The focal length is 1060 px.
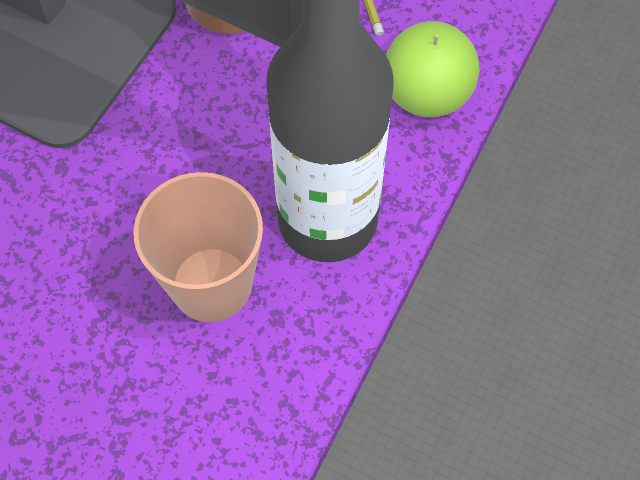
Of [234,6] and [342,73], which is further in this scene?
[234,6]

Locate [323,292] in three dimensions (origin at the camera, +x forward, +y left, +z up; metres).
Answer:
(0.778, -0.003, -0.038)

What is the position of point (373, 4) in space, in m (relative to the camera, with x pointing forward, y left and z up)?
(0.878, -0.044, 0.194)

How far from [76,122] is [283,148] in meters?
0.239

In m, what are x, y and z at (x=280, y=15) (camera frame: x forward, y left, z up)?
(0.657, 0.024, 0.139)

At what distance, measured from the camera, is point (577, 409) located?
1.689 metres

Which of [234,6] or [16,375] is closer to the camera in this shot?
[234,6]

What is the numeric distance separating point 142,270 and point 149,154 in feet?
0.321

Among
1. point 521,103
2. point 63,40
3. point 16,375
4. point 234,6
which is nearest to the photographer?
point 234,6

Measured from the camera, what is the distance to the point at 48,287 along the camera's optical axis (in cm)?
77.9

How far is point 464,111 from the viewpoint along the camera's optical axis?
0.842m

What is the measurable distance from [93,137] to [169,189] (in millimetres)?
150

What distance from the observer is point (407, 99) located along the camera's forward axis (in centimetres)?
80.1

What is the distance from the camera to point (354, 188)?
688 millimetres

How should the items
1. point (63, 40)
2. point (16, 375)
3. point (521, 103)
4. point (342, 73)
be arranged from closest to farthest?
point (342, 73) < point (16, 375) < point (63, 40) < point (521, 103)

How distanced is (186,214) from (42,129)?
0.527 ft

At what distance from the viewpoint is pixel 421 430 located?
167.5 centimetres

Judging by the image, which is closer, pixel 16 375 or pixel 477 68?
pixel 16 375

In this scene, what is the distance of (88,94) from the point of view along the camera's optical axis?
32.94 inches

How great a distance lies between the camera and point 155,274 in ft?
2.233

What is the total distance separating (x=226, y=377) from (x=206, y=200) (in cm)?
12.6

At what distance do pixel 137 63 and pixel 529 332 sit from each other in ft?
3.472

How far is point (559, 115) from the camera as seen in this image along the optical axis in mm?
1915
